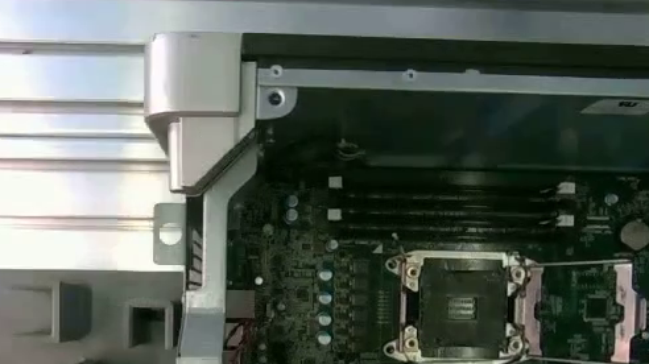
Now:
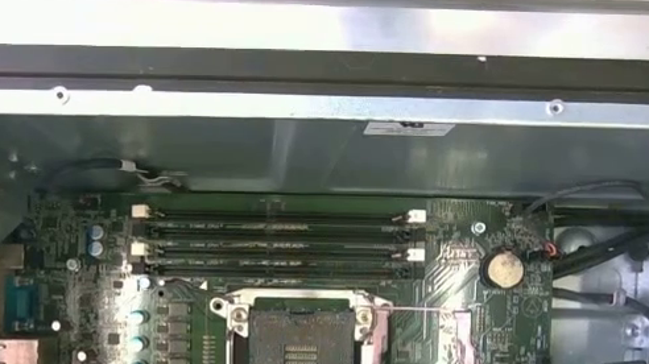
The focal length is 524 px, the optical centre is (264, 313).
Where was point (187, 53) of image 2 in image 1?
[505, 46]
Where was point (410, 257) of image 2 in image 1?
[561, 223]
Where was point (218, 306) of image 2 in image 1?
[391, 265]
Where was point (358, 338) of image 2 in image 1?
[510, 293]
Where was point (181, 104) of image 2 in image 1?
[498, 84]
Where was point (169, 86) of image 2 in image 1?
[489, 70]
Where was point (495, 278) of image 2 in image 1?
[627, 242]
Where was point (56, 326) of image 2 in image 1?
[258, 281]
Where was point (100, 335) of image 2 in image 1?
[290, 290]
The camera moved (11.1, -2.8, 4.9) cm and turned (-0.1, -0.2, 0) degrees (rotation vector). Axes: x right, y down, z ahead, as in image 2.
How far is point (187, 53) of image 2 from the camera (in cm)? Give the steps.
Same point in image 1: (505, 46)
Lens distortion: small
With the camera's turn undone = (505, 46) rotated by (0.1, 0.2, 0) degrees = (507, 44)
Parallax in x = 507 - 187 = 320 px
Pixels from centre = 507 - 264 = 243 px
Depth = (focal length * move right - pixels from centre * move ahead) / parallax = (524 * 11.1 - 243 * 4.9) / 320 = (5816.4 - 1190.7) / 320 = 4625.7 / 320 = 14.5 cm
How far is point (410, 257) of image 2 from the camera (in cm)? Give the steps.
Same point in image 1: (561, 223)
Lens distortion: small
With the camera's turn undone = (561, 223) rotated by (0.1, 0.2, 0) degrees = (564, 222)
Parallax in x = 564 - 410 = 154 px
Pixels from centre = 564 - 264 = 300 px
Depth = (focal length * move right - pixels from centre * move ahead) / parallax = (524 * 11.1 - 300 * 4.9) / 154 = (5816.4 - 1470) / 154 = 4346.4 / 154 = 28.2 cm
